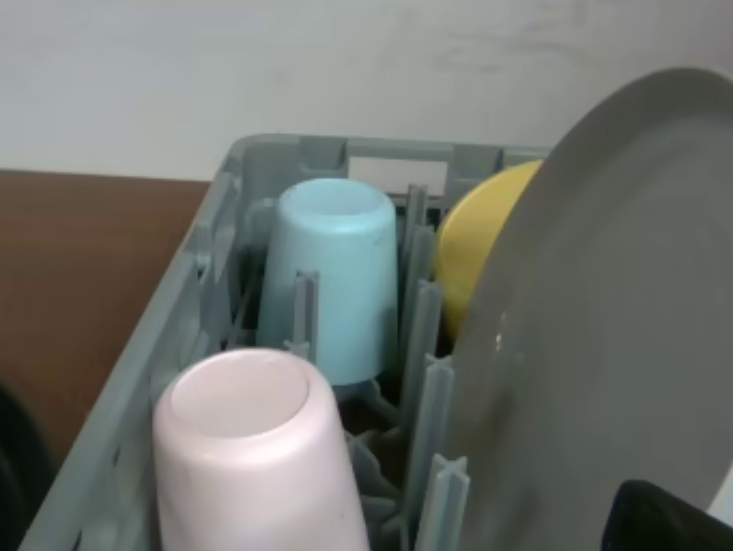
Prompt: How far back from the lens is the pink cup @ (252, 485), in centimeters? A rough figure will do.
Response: The depth is 20 centimeters.

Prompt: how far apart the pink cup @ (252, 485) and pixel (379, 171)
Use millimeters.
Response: Just about 309 millimeters.

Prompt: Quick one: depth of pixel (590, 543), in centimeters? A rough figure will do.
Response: Its depth is about 23 centimeters.

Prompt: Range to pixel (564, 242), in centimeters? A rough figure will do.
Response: About 29 centimeters.

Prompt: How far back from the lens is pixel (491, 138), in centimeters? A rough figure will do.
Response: It's 60 centimeters away.

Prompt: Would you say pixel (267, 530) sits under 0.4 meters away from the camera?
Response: Yes.

